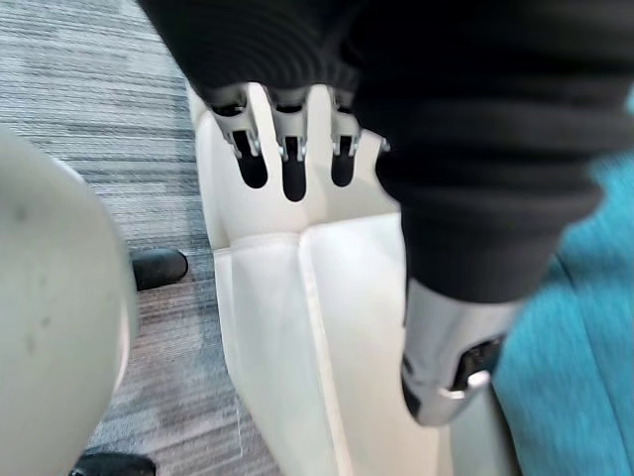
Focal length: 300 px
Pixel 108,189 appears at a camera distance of 21.6 inches.
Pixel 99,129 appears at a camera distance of 22.0 inches.
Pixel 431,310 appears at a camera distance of 2.7 inches.
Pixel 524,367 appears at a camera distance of 5.6 inches.
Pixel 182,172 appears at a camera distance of 23.9 inches.
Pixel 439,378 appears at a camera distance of 3.1 inches.
